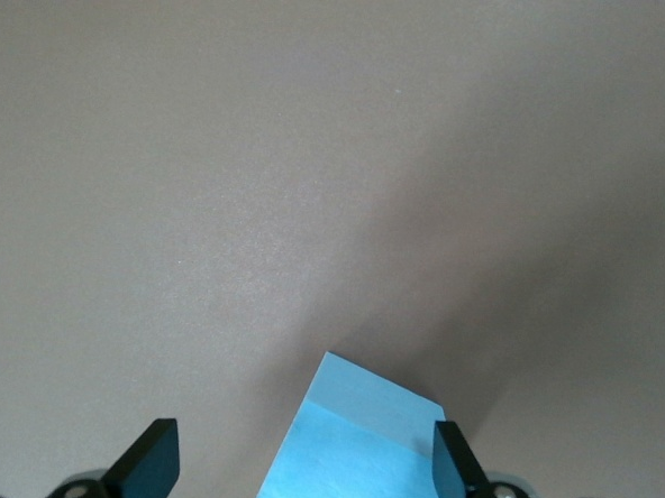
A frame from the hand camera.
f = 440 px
the blue block at (352, 467) side-to-side offset relative to the gripper (millimetres; positive means right) = 15
wrist image vertical delta from the gripper axis to the blue block at (352, 467) (millimetres; positive means down) = 6
